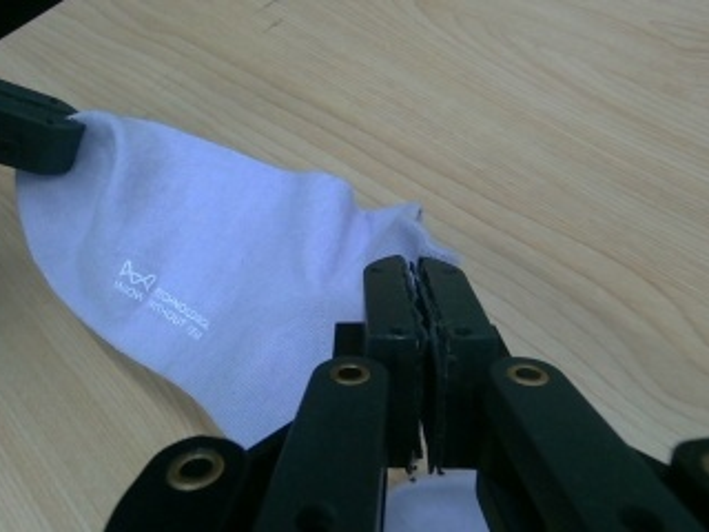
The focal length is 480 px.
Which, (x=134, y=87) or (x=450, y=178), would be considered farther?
(x=134, y=87)

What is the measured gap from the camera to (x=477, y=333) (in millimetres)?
78

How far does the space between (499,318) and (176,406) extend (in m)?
0.128

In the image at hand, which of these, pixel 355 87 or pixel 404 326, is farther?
pixel 355 87

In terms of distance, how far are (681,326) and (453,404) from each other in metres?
0.138

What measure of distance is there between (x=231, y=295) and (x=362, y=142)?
114mm

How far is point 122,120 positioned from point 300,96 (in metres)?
0.106

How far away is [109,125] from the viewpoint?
18.1 centimetres

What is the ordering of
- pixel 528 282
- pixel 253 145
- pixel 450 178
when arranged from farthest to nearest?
1. pixel 253 145
2. pixel 450 178
3. pixel 528 282

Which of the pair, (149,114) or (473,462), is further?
(149,114)

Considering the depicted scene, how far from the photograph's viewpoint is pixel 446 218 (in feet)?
0.686

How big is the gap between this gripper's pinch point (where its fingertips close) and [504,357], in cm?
3.7

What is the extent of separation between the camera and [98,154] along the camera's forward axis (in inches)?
7.21

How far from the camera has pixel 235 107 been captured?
10.56 inches

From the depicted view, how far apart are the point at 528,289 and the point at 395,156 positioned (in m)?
0.091

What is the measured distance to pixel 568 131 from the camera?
0.223 metres

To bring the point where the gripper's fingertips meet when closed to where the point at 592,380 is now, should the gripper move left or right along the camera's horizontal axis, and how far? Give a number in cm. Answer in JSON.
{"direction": "right", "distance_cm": 7.1}

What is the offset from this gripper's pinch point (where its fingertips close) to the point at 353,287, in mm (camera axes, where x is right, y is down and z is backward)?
(-12, 0, -36)

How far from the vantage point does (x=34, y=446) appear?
0.611 feet

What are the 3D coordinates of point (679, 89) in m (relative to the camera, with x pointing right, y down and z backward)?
(0.156, -0.085, -0.225)

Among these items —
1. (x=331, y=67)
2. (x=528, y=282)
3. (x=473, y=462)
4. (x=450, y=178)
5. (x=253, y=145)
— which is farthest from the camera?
(x=331, y=67)

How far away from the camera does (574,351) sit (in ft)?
0.563

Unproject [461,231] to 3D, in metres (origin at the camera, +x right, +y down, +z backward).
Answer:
(0.046, -0.015, -0.205)

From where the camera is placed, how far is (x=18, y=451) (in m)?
0.186

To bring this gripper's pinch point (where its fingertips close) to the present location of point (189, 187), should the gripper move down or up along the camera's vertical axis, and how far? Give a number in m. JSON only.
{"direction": "up", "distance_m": 0.036}

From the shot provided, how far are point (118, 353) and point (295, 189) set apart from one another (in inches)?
4.08

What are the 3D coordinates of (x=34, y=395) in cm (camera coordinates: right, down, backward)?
(-13.0, 5.3, -19.8)
